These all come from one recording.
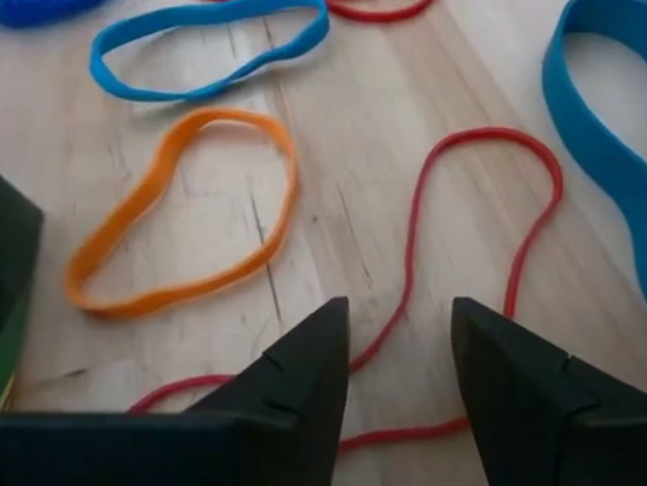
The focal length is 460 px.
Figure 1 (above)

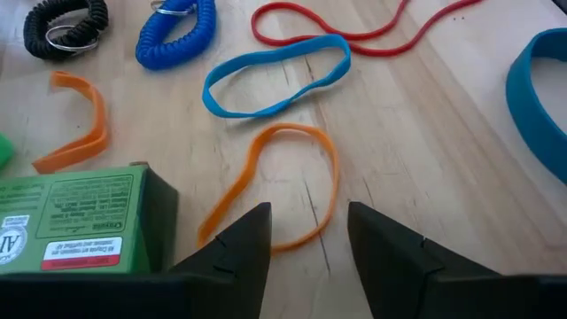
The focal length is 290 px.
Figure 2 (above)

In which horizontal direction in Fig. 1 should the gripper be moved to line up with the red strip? Right
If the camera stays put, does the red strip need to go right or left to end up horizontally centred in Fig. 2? Right
